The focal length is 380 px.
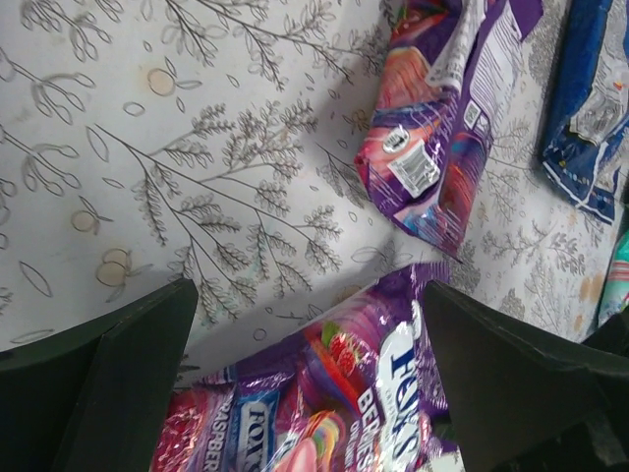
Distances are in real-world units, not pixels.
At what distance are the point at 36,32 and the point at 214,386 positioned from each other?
5.02 inches

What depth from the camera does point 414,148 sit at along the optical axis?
161 mm

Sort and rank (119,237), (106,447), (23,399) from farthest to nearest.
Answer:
(119,237) > (106,447) > (23,399)

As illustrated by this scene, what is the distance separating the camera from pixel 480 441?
10.1 cm

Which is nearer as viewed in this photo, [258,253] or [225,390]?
[225,390]

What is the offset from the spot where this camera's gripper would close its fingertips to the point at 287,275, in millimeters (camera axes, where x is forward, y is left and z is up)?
(29, 10, 2)

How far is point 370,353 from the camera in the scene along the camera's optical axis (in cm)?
17.6

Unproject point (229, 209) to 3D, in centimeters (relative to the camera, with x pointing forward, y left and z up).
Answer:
(15.6, 3.6, 1.3)

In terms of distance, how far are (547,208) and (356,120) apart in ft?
0.787

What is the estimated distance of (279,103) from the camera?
162mm

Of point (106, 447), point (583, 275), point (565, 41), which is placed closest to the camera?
point (106, 447)

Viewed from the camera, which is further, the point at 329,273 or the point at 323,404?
the point at 329,273

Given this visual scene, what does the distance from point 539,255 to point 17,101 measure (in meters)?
0.373

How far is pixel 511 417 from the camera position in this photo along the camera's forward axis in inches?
3.34

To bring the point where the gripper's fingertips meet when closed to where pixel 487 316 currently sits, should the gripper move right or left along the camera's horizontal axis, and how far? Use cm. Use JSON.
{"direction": "right", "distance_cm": 5.1}

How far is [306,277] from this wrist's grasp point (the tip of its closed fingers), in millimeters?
36

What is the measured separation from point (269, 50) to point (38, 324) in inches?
5.17

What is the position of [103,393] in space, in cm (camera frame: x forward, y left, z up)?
(8.7, 4.9, -3.5)

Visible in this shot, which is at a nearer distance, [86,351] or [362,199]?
[86,351]

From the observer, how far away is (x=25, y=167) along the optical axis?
0.374 ft

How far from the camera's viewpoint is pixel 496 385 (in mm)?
91

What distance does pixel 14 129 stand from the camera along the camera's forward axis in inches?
4.38

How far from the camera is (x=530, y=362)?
0.077 metres

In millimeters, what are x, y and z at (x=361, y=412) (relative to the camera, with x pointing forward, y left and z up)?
(175, -20, -79)

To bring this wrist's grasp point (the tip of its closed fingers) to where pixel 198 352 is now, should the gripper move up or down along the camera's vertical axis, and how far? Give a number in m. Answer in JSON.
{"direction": "down", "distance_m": 0.027}

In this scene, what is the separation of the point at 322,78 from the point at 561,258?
0.326 metres

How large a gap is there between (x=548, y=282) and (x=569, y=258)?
0.158ft
